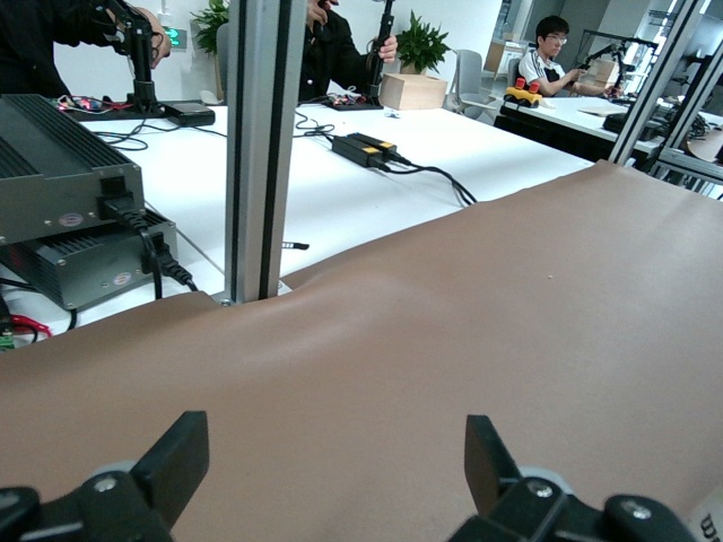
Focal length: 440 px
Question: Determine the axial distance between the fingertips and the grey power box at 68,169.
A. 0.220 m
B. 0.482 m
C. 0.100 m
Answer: A. 0.220 m

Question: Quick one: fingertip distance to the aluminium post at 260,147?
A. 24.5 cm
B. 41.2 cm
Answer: A. 24.5 cm

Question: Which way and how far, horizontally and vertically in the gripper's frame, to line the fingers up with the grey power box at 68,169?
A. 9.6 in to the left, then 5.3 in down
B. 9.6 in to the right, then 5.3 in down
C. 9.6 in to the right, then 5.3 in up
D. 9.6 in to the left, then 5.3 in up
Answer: D. 9.6 in to the left, then 5.3 in up

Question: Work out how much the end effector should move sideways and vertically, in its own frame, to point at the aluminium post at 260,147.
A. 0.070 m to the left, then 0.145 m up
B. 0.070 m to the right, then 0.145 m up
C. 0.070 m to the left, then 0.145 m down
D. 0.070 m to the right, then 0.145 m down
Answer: A. 0.070 m to the left, then 0.145 m up

